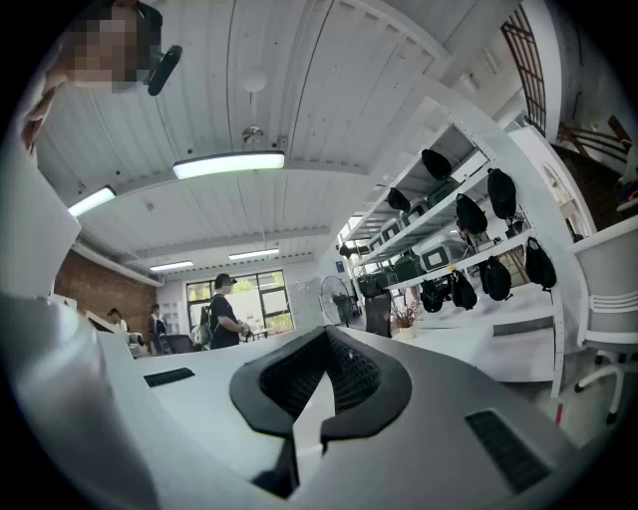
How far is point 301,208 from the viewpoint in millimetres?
2910

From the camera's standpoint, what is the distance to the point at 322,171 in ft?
6.413

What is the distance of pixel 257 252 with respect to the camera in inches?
136.02

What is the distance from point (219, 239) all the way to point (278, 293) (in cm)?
249.4

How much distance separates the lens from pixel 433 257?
3.456 ft

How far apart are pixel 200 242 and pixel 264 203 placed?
1937 millimetres

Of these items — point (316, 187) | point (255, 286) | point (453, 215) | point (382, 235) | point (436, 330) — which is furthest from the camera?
point (255, 286)

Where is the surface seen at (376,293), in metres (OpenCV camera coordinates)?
(0.534, 0.403, 1.489)

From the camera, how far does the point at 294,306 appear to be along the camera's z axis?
4.455 meters

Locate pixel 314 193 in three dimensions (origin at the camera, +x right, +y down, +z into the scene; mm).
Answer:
(-180, -1089, 2594)

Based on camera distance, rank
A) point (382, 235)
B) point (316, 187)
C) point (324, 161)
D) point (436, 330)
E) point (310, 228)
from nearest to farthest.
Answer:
1. point (436, 330)
2. point (382, 235)
3. point (324, 161)
4. point (316, 187)
5. point (310, 228)

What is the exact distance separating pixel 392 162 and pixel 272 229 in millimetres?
2710

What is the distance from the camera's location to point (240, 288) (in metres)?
4.510

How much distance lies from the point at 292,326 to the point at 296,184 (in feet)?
13.347

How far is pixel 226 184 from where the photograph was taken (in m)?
1.853

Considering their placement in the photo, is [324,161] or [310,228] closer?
[324,161]

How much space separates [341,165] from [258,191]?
4.406 ft

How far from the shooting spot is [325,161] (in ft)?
6.578

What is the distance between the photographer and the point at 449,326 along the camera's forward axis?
780mm

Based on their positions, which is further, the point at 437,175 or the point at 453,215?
the point at 453,215

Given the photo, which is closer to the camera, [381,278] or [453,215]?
[453,215]

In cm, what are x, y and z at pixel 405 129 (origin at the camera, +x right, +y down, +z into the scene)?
(100.3, -155.3, 143.1)

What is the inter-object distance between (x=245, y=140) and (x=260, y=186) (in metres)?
1.077
